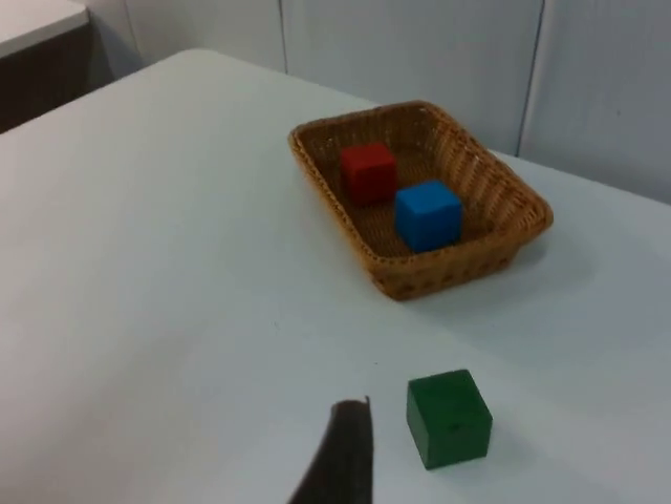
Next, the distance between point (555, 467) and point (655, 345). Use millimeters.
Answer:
I'd say 165 mm.
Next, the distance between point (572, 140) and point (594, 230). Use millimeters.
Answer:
I'd say 147 mm.
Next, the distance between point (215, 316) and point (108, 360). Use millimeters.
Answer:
I'd say 103 mm.
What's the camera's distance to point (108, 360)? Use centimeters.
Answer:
Roughly 58.5 cm from the viewpoint.
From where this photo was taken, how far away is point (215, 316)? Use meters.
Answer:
Somewhere near 0.620 m.
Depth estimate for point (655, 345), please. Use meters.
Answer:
Looks like 0.564 m.
